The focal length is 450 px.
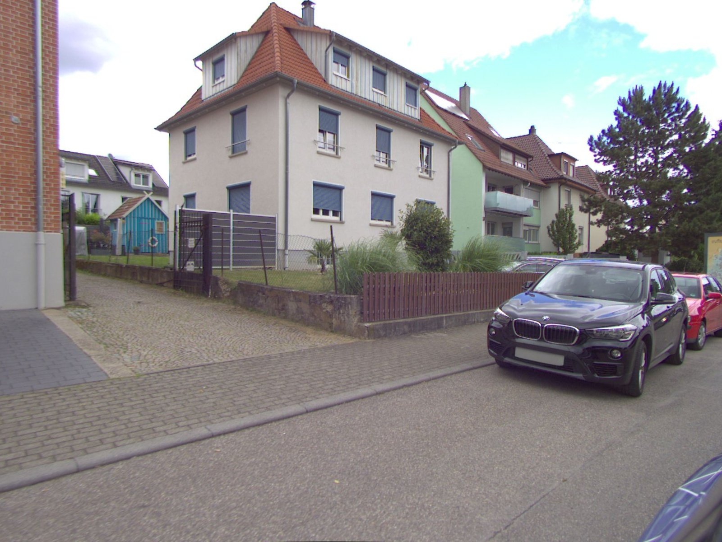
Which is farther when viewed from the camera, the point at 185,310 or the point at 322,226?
the point at 322,226

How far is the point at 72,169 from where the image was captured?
1539 inches

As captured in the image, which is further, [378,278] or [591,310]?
[378,278]

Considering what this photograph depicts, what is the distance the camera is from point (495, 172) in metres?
32.3

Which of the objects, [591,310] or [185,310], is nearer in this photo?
[591,310]

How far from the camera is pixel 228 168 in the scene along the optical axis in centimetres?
1778

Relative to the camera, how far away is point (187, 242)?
38.6 ft

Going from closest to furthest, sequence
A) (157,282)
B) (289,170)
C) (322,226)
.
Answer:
(157,282), (289,170), (322,226)

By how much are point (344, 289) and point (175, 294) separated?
538 centimetres

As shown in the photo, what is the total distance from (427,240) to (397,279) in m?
2.86

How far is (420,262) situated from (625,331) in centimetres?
613

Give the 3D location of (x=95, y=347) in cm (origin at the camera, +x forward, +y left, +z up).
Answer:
(598, 367, -101)

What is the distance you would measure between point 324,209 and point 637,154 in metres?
20.1

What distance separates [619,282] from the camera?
26.4ft

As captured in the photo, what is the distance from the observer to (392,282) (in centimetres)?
847

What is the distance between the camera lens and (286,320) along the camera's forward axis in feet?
29.8

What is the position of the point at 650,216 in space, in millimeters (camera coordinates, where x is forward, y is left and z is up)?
(28271, -17466, 3200)

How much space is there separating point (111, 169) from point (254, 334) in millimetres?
43890

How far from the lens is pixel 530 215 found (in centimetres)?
3548

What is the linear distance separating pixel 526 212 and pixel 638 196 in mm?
6716

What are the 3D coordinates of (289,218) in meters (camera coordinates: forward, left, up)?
(16.02, 2.61, 1.83)

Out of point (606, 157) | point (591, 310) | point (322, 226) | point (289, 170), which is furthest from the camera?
point (606, 157)

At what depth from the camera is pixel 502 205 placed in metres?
29.6
